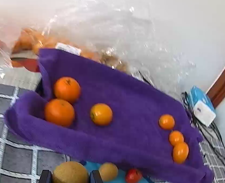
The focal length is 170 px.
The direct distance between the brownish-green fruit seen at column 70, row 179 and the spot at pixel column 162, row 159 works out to 6.5 inches.
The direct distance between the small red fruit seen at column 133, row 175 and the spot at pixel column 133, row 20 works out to 15.3 inches.
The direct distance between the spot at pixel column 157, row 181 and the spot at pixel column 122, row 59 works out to 11.4 inches.
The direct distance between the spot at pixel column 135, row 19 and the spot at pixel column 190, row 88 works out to 14.6 inches.
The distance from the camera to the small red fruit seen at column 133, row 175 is 7.8 inches.
